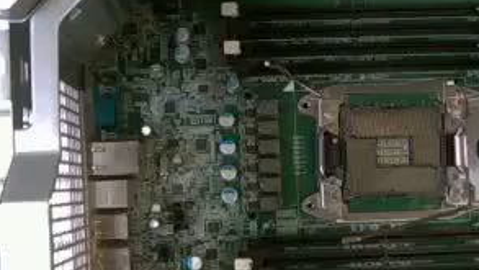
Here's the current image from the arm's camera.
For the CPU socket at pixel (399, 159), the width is 0.087 metres.
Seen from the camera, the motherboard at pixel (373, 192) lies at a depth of 0.358 metres.
